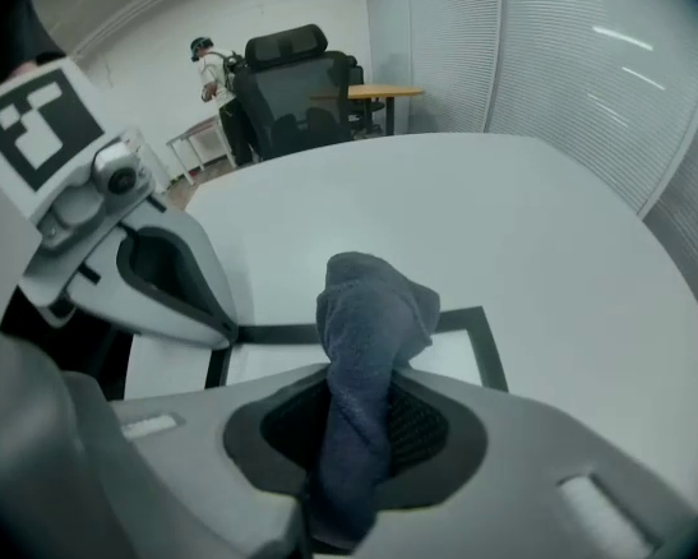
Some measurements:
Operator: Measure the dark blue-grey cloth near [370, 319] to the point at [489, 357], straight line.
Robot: 90 millimetres
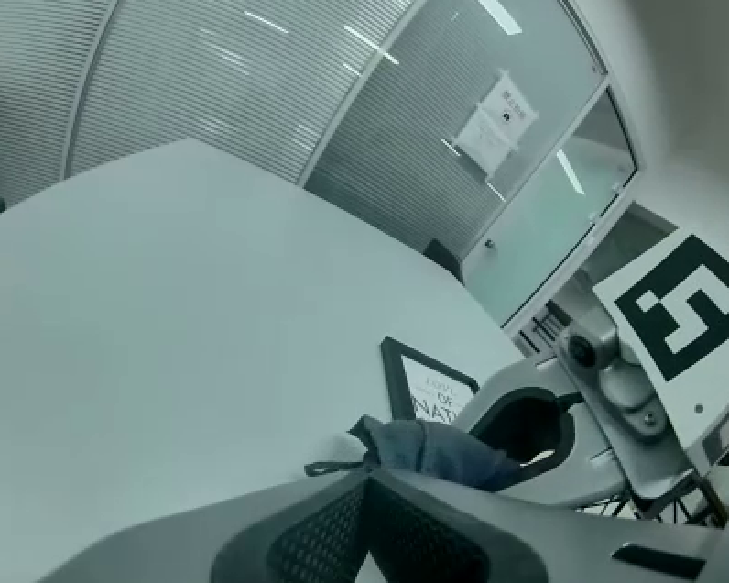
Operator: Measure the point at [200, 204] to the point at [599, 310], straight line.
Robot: 421 millimetres
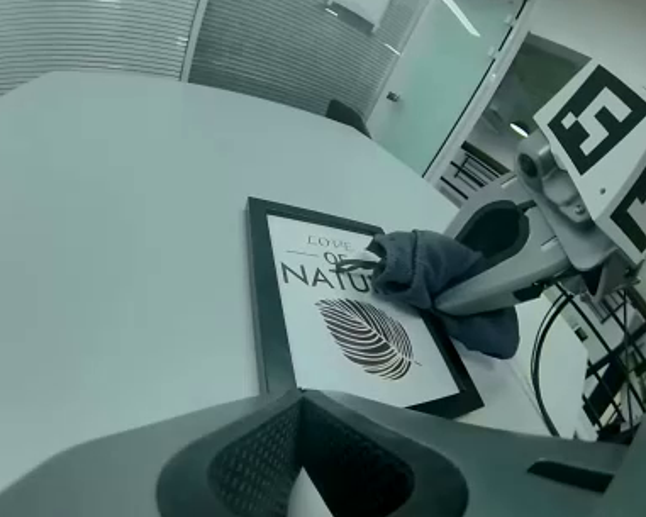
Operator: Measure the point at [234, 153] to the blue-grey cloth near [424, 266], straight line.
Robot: 262 millimetres
